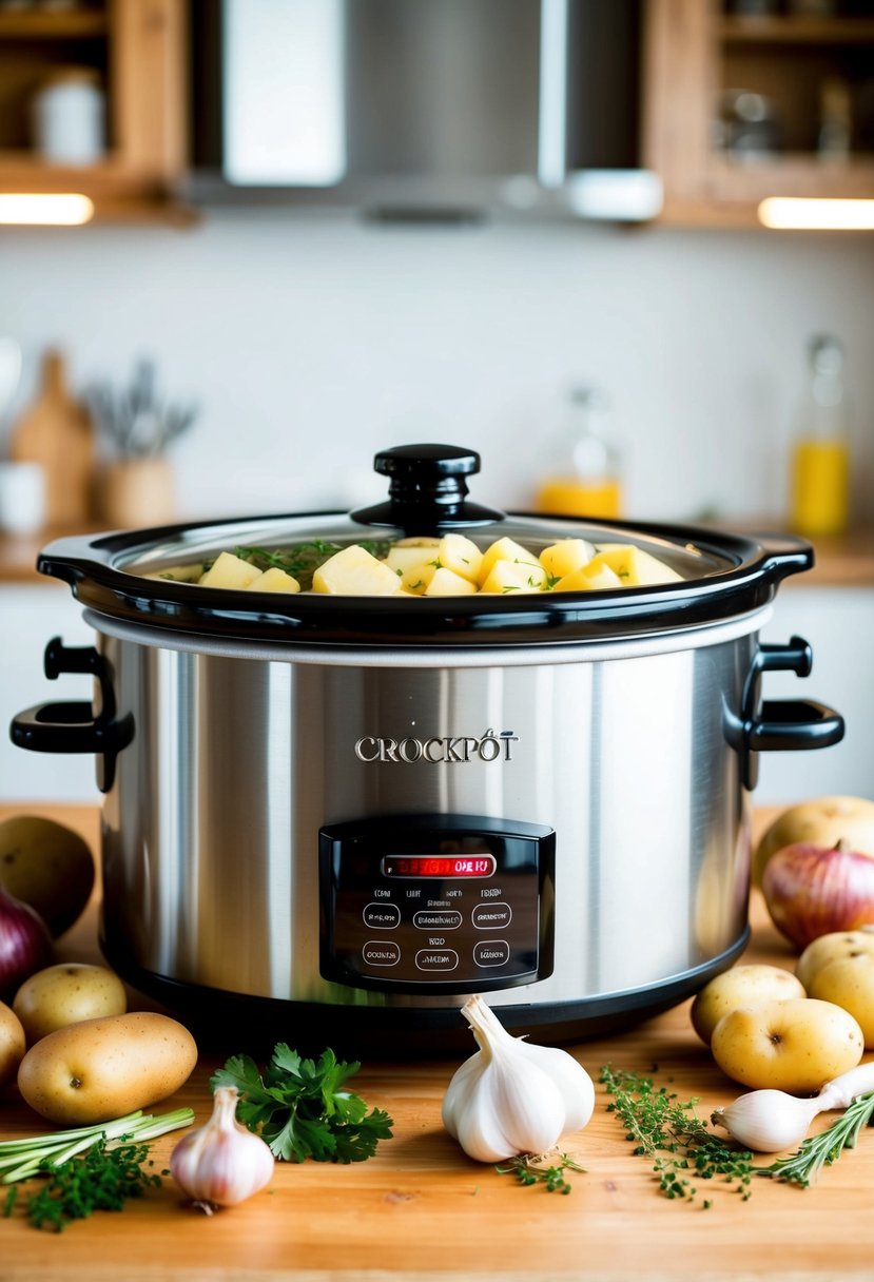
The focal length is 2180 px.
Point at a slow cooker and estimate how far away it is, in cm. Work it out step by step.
Position in the image: (422, 772)
Endpoints: (24, 746), (838, 734)
Size in the image = √((838 − 24)² + (746 − 734)²) = 814 px
Real size ≈ 39.6 cm
Depth = focal length × real size ÷ size in the image = 2180 × 39.6 ÷ 814 = 106.1 cm
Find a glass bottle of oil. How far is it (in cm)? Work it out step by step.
Position in the image: (820, 447)
Endpoints: (815, 535), (826, 334)
Size in the image = √((826 − 815)² + (535 − 334)²) = 201 px
Real size ≈ 25.6 cm
Depth = focal length × real size ÷ size in the image = 2180 × 25.6 ÷ 201 = 277.7 cm
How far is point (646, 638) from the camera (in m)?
1.056
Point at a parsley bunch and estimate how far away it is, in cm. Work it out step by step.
Position in the image: (305, 1107)
Endpoints: (218, 1069), (388, 1139)
Size in the image = √((388 − 218)² + (1139 − 1069)²) = 184 px
Real size ≈ 8.4 cm
Depth = focal length × real size ÷ size in the image = 2180 × 8.4 ÷ 184 = 99.5 cm
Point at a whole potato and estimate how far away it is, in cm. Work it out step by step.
Position in the image: (107, 1067)
Endpoints: (19, 1090), (195, 1045)
Size in the image = √((195 − 19)² + (1090 − 1045)²) = 182 px
Real size ≈ 8.4 cm
Depth = focal length × real size ÷ size in the image = 2180 × 8.4 ÷ 182 = 100.6 cm
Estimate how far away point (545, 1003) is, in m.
1.069
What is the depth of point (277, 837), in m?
1.056
